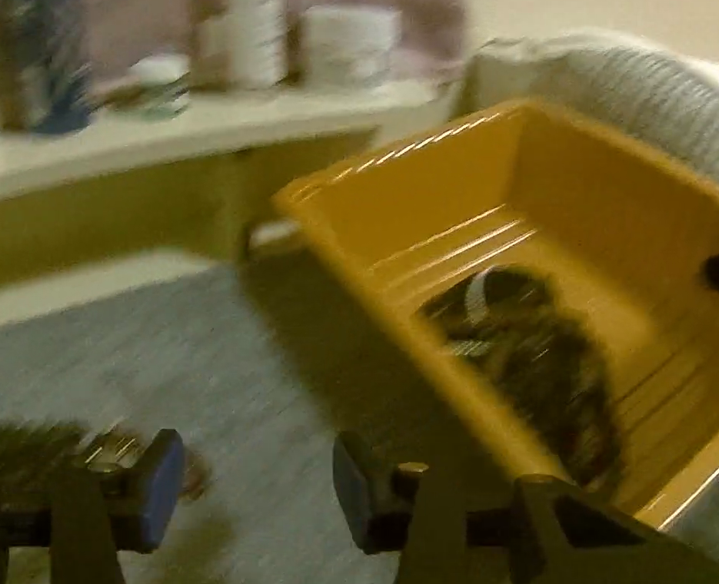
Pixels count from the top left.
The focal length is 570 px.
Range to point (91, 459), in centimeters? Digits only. 21.8
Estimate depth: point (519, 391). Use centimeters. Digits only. 23.4
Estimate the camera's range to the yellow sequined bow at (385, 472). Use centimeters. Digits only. Not in the image
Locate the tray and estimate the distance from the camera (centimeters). (545, 155), 37.5 centimetres
